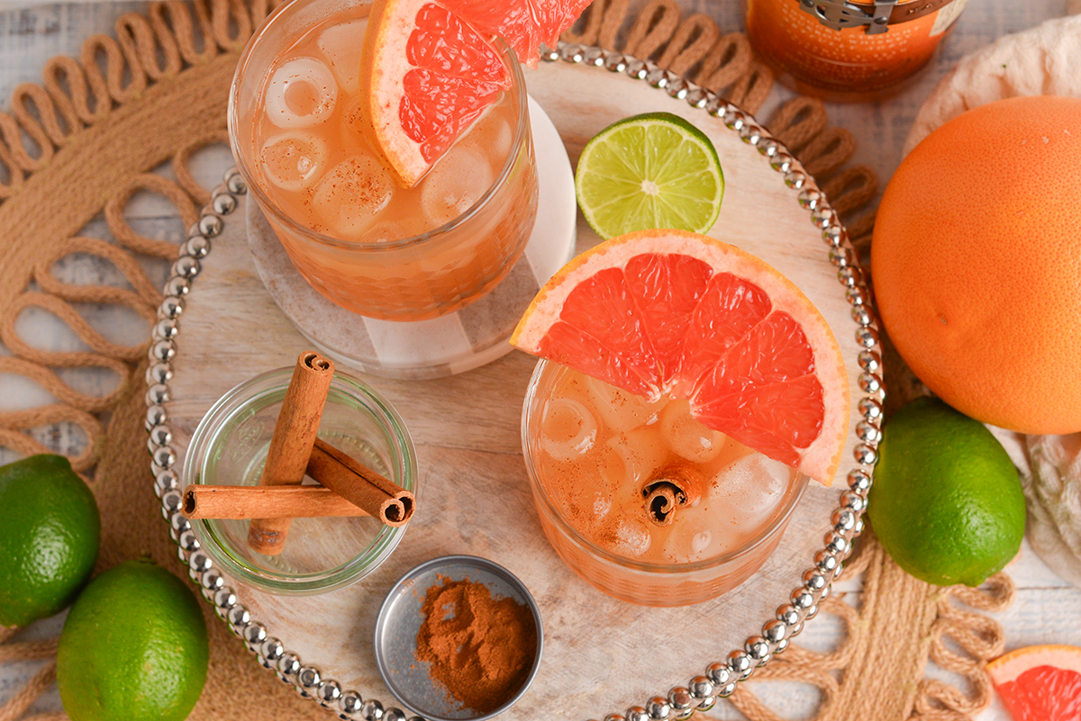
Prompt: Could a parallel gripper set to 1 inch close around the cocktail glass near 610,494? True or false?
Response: False

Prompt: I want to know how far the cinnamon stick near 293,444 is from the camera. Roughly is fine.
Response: 17 inches

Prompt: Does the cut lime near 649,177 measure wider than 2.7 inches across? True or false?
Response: False

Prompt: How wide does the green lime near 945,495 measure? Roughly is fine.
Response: 2 inches

